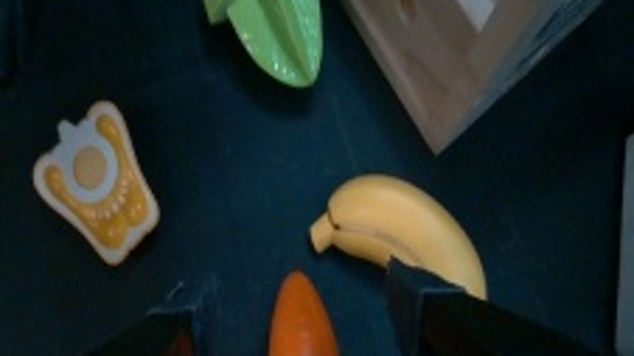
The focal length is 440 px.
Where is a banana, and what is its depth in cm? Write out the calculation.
Location: (374, 217)
Opposite edges: (328, 206), (471, 248)
Span in the image = √((471 - 328)² + (248 - 206)²) = 149 px
Physical span ≈ 6.6 cm
Depth = focal length · physical span / span in the image = 440 · 6.6 / 149 = 19.5 cm
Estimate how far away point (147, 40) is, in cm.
24.7
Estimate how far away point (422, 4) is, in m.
0.193
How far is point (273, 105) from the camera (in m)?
0.239
